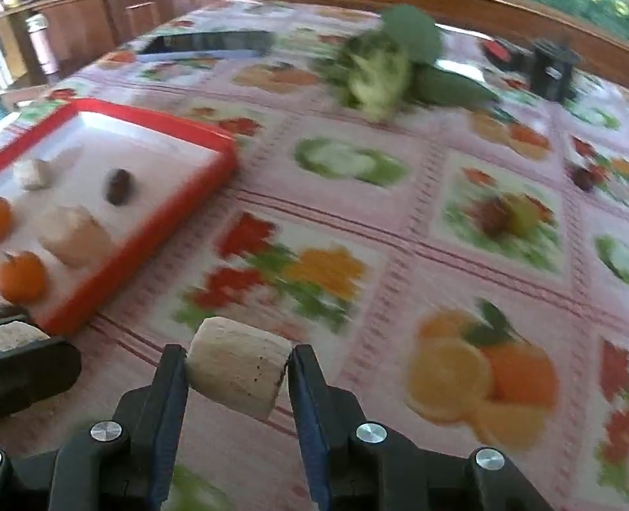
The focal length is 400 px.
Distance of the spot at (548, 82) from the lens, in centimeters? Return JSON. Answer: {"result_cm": 38.0}
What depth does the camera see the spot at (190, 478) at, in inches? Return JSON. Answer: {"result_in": 5.7}
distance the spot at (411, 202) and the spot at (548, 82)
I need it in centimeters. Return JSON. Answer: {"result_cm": 29.6}
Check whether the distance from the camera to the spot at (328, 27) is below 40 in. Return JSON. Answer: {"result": true}
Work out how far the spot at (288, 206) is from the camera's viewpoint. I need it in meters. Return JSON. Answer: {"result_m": 0.255}
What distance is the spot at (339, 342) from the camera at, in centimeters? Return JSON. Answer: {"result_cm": 19.3}
